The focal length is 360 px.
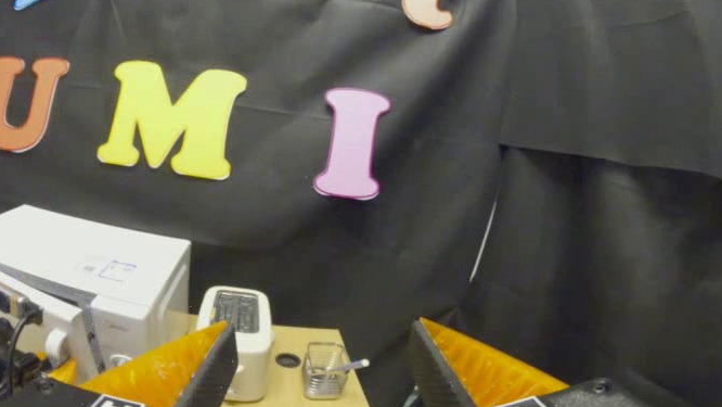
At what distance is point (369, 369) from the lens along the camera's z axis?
1.048 metres

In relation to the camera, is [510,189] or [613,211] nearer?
[613,211]

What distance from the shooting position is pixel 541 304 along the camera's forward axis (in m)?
0.774

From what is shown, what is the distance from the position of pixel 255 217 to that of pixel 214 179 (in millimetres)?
156

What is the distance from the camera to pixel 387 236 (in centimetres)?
96.9

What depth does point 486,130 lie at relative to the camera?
1.012 m

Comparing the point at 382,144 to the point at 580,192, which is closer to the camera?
the point at 580,192

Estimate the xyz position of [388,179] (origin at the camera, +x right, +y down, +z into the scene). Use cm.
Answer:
(7.6, -7.3, 94.2)

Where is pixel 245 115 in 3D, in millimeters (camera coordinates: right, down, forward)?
(-294, -258, 836)

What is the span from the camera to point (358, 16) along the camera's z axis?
856 millimetres

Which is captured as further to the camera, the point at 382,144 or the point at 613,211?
the point at 382,144

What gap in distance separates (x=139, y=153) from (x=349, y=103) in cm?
57.4

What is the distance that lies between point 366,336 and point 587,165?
83.6 centimetres

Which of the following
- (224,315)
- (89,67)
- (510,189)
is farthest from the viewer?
(510,189)

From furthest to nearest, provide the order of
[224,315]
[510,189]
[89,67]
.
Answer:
[510,189]
[89,67]
[224,315]

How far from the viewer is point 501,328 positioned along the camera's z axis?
2.852 feet

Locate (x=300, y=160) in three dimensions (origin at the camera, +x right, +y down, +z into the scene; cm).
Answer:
(-15.4, -12.7, 87.8)

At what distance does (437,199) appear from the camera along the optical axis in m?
0.982

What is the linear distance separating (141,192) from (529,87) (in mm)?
1153

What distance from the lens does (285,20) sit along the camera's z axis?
2.670 feet

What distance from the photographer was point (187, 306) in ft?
2.140

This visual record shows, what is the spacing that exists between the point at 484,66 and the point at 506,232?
58.0cm

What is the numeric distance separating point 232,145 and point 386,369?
0.944m
